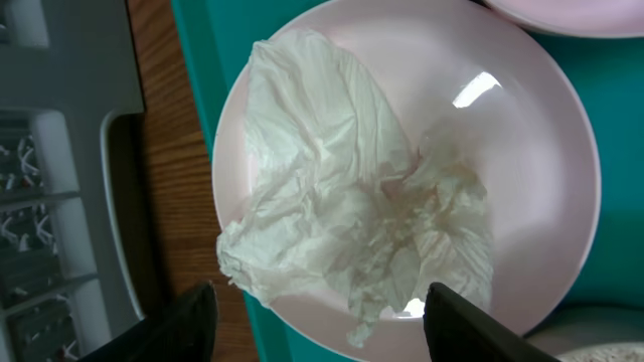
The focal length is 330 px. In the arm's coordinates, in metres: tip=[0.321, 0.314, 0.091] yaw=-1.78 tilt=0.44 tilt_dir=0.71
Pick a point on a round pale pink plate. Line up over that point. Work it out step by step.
Round pale pink plate: pixel (523, 131)
Spot straight below the gripper: (380, 214)
Error right in the image ≈ 0.065 m
Error up in the image ≈ 0.047 m
Image right, in the arm's axes = (cos(yaw), sin(yaw)) = (cos(-1.78), sin(-1.78)) = (-0.208, -0.978)
Image up, in the arm's axes = (-sin(yaw), cos(yaw)) = (0.978, -0.208)
Move = error right * image right + error up * image up = 0.065 * (-0.208, -0.978) + 0.047 * (0.978, -0.208) = (0.032, -0.073) m
Target = tip + move = (0.321, 0.314) + (0.032, -0.073) = (0.353, 0.241) m
Length of the move = sqrt(0.032^2 + (-0.073)^2) = 0.080 m
Already lined up (within 0.02 m)? 0.080 >= 0.02, so no
